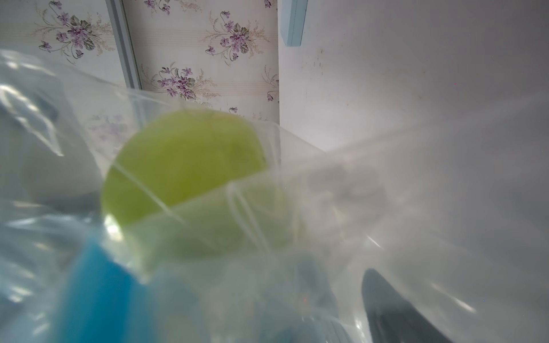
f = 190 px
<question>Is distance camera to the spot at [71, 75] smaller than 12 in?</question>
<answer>No</answer>
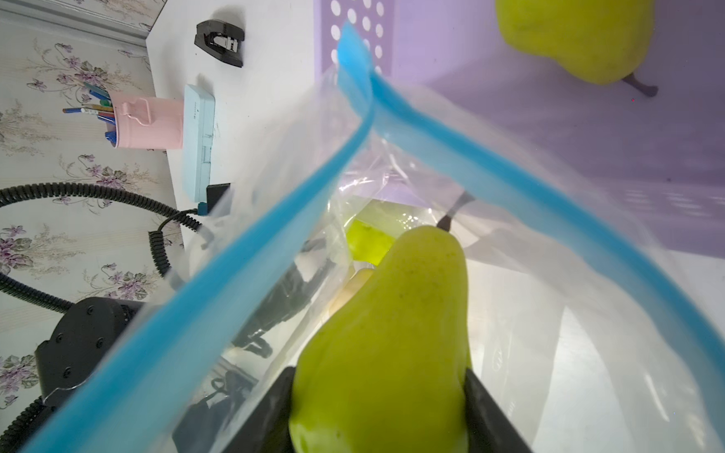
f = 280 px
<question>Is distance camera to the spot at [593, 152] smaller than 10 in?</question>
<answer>Yes</answer>
